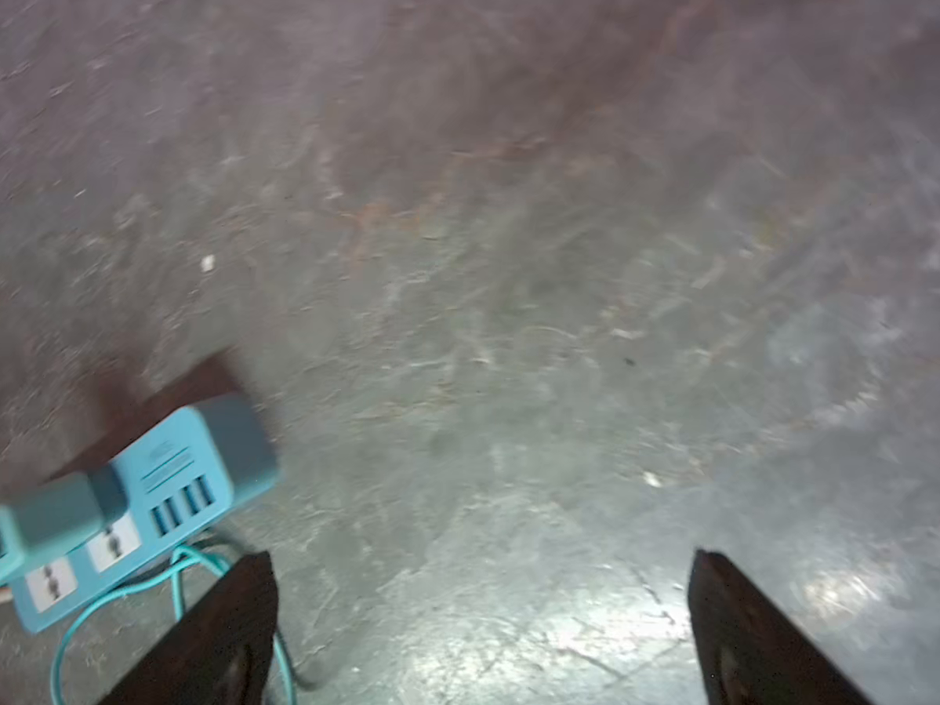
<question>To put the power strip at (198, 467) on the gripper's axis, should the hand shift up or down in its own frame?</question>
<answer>down</answer>
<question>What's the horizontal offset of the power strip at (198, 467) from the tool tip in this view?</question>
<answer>left 12.9cm</answer>
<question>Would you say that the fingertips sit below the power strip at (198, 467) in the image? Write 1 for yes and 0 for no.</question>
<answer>1</answer>
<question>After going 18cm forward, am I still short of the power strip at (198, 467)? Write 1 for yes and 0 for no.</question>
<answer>0</answer>
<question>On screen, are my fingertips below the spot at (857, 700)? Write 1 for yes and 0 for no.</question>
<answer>0</answer>
